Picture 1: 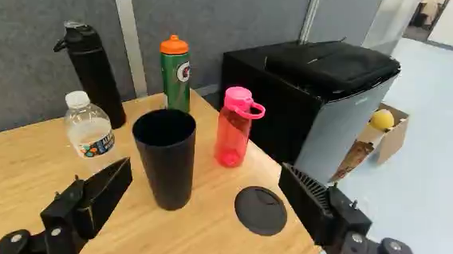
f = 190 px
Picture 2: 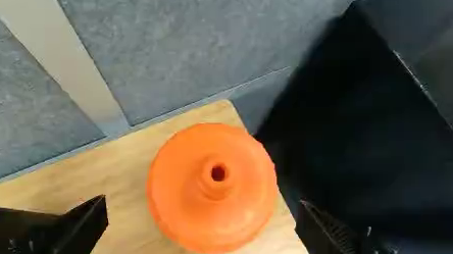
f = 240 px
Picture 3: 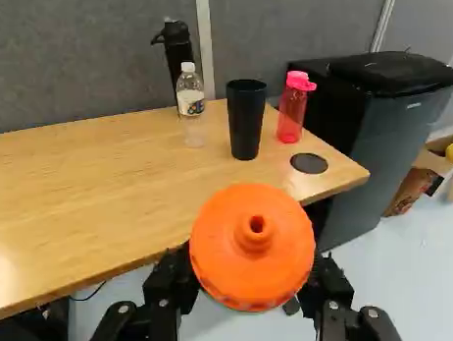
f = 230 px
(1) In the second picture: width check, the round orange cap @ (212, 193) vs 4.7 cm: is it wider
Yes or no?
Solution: yes
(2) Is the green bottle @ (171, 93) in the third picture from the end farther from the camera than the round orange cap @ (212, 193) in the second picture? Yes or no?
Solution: yes
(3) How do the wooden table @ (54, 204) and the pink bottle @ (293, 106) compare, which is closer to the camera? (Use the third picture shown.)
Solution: the wooden table
